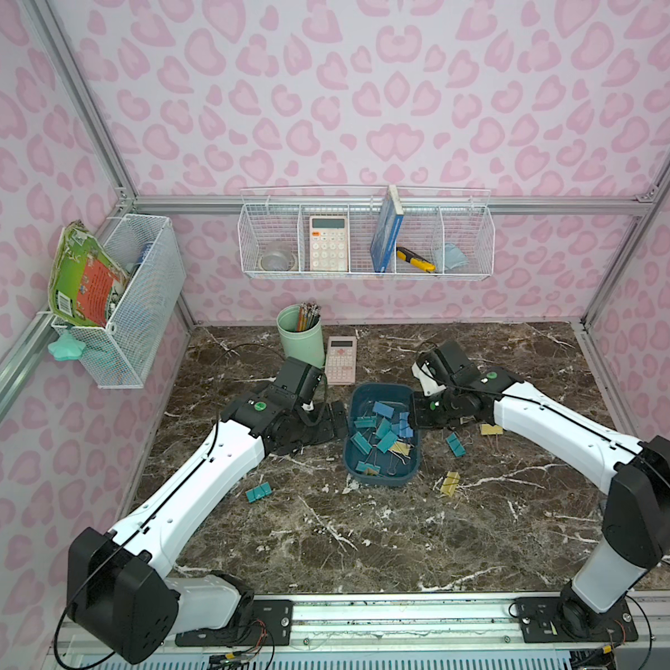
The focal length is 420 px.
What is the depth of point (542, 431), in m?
0.545
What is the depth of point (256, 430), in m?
0.530
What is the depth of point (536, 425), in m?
0.551
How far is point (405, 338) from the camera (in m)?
1.202
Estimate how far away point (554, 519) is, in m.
0.866
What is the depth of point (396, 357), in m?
1.150
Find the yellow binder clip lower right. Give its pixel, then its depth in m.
(452, 478), 0.914 m
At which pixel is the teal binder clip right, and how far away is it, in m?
(458, 448), 0.959 m
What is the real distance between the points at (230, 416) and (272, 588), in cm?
44.0
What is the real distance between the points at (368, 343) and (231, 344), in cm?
38.8
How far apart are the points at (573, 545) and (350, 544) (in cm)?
44.5
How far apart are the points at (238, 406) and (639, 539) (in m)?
0.500
